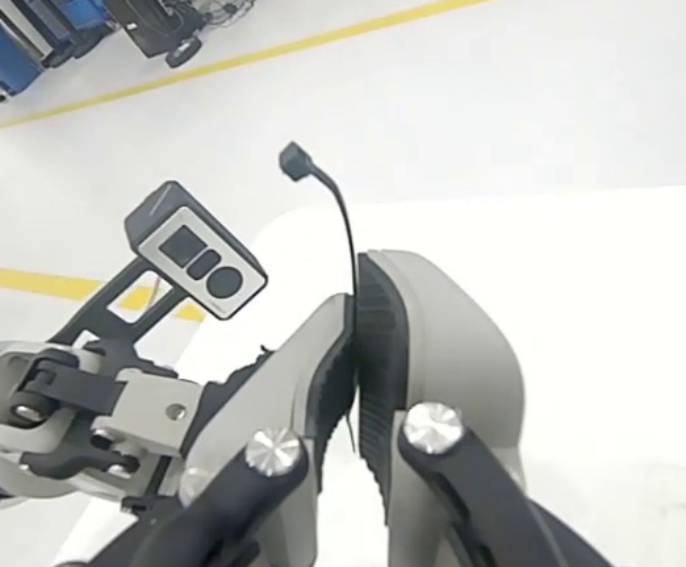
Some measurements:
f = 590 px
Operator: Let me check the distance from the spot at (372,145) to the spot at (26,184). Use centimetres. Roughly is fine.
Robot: ~252 cm
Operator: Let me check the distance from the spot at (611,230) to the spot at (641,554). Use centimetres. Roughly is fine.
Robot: ~23 cm
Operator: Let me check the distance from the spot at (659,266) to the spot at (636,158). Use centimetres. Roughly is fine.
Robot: ~116 cm
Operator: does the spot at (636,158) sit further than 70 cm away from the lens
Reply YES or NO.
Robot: YES
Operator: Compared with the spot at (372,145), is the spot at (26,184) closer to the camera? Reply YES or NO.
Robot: NO
